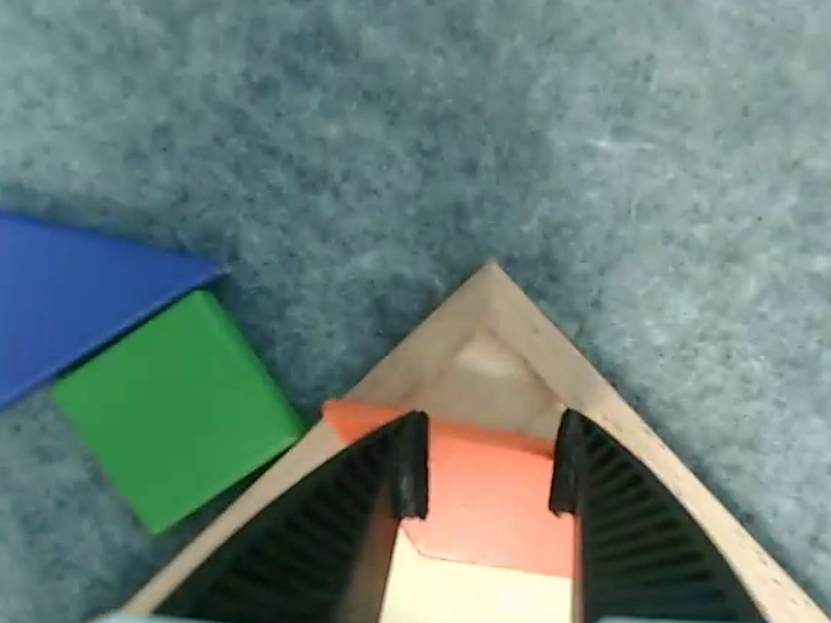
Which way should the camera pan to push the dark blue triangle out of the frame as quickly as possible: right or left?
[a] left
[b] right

[b] right

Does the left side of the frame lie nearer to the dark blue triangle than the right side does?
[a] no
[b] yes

[b] yes

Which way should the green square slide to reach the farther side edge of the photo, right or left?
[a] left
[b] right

[b] right

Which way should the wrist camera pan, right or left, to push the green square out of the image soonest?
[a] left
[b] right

[b] right

